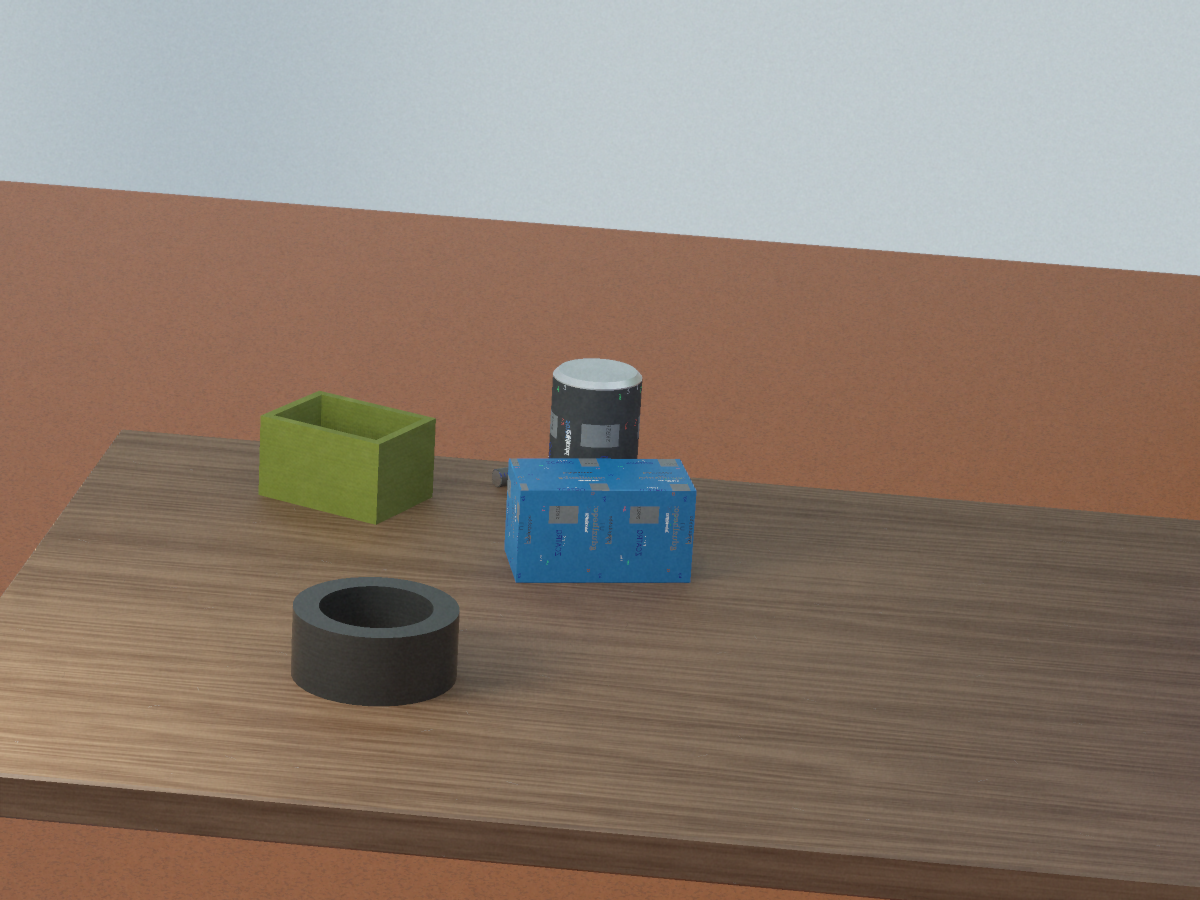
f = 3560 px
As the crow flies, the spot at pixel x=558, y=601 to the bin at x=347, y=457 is 0.23m.
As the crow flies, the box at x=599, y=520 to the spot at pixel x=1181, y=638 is 0.42m.
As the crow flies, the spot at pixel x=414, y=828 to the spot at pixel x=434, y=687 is 0.18m.
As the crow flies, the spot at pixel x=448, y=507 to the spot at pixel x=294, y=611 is 0.36m.
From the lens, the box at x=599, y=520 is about 2.54m away.
